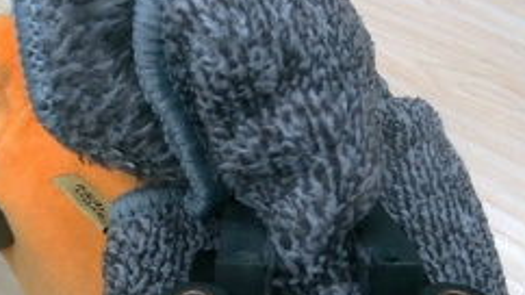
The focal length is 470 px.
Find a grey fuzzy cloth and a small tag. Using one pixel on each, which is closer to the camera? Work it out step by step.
Grey fuzzy cloth: pixel (196, 46), depth ~ 7.1 cm
Small tag: pixel (94, 204), depth ~ 12.4 cm
Depths: 7.1 < 12.4
Closer to the camera: grey fuzzy cloth
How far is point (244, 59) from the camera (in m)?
0.071
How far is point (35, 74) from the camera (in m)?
0.078
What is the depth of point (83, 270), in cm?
12.5
